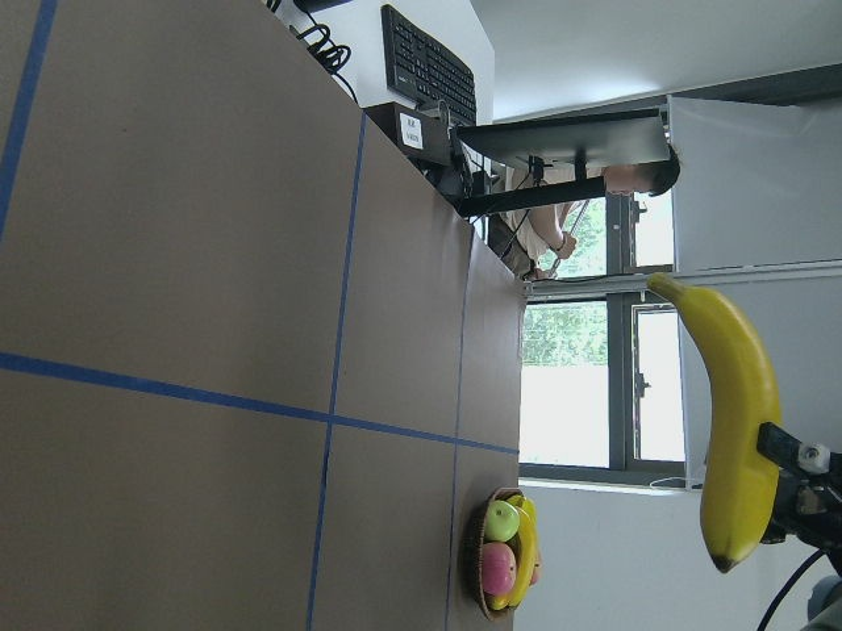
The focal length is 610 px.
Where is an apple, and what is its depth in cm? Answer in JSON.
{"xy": [501, 518], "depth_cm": 108.5}
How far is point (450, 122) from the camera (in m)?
1.328
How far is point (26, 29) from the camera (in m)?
0.393
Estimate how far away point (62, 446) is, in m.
0.405
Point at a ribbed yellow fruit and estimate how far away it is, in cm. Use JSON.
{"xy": [741, 480], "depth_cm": 36.3}
